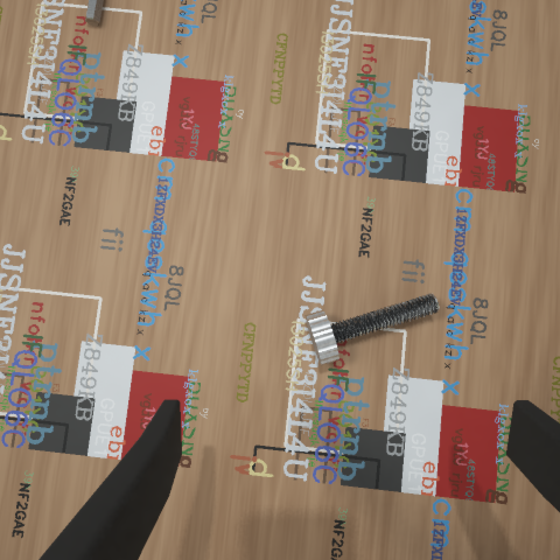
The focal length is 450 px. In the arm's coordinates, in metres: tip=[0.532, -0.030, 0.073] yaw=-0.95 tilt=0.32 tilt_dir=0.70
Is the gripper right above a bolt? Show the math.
Bolt: at (364, 324)
Where the gripper would land: (319, 387)
Offset right in the image ~ 0.019 m
Offset up in the image ~ 0.030 m
Image right, in the arm's axes = (cos(yaw), sin(yaw)) = (cos(-0.95), sin(-0.95)) = (0.582, -0.813)
Image up, in the arm's axes = (-sin(yaw), cos(yaw)) = (0.813, 0.582)
Move = offset right * image right + offset up * image up = 0.019 * (0.582, -0.813) + 0.030 * (0.813, 0.582) = (0.035, 0.002) m
Target = tip + move = (0.532, -0.030) + (0.035, 0.002) = (0.567, -0.028) m
Distance to move = sqrt(0.035**2 + 0.002**2) = 0.035 m
Lined up (within 0.02 m)? 0.035 >= 0.02, so no
